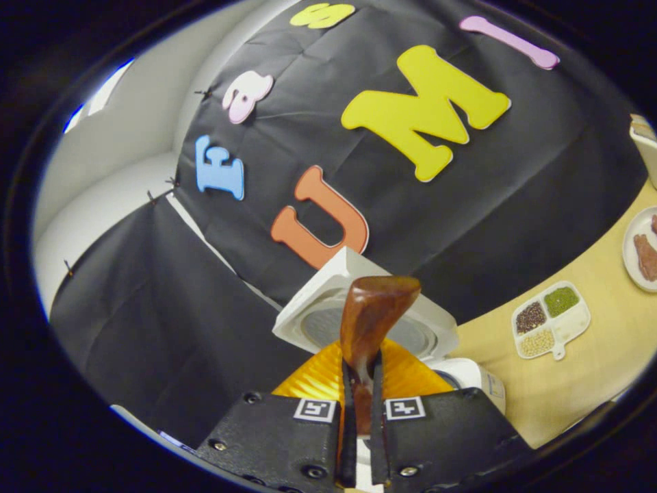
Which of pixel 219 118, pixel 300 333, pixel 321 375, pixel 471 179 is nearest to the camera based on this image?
pixel 321 375

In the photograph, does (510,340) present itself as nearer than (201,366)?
Yes

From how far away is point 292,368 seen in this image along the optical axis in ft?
2.55

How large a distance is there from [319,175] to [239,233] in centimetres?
33.7

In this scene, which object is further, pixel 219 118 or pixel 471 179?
pixel 219 118

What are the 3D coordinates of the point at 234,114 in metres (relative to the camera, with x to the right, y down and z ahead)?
(-0.342, -0.511, 0.575)

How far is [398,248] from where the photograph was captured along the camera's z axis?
569 mm

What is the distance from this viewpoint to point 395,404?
5.8 centimetres

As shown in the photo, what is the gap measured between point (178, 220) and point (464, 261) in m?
1.01

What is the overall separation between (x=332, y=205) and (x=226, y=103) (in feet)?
2.00

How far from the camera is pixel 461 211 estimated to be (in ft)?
1.53

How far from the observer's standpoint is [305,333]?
12.26 inches

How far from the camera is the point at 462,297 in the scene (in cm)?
55.2

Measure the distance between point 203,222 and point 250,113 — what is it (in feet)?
1.54

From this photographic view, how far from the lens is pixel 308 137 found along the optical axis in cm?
54.2

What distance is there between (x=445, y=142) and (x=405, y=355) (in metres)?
0.51

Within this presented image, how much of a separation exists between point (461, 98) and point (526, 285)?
23.85 inches

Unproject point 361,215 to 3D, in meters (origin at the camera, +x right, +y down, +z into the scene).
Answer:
(0.087, -0.094, 0.574)

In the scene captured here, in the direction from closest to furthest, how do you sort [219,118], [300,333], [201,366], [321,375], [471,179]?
1. [321,375]
2. [300,333]
3. [471,179]
4. [219,118]
5. [201,366]

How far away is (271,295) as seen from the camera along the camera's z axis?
710 millimetres

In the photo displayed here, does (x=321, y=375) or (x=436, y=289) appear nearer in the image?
(x=321, y=375)

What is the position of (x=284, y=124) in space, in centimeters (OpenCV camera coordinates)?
(-14.2, -40.3, 54.9)

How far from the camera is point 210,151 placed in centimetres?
65.7
